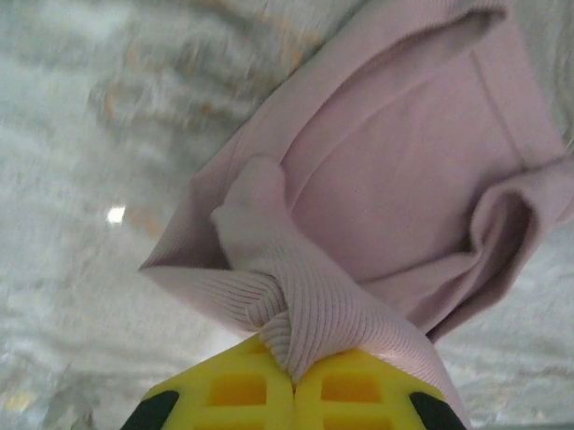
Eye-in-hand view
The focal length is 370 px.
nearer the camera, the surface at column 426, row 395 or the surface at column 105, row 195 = surface at column 426, row 395
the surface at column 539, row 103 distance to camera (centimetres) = 21
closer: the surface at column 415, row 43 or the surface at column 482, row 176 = surface at column 415, row 43
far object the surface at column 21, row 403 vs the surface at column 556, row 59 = surface at column 21, row 403
